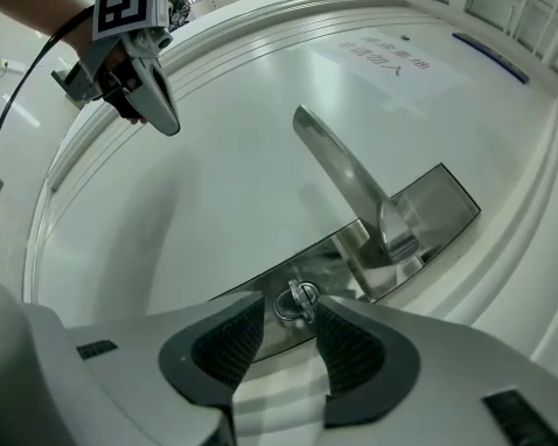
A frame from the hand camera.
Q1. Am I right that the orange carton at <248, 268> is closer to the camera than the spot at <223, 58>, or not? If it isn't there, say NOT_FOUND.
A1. NOT_FOUND

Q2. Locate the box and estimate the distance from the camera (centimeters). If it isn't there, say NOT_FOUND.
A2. NOT_FOUND

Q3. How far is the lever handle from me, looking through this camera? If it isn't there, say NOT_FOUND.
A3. 10.5 cm.

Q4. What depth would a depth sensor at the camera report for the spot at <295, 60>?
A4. 27.5 cm.

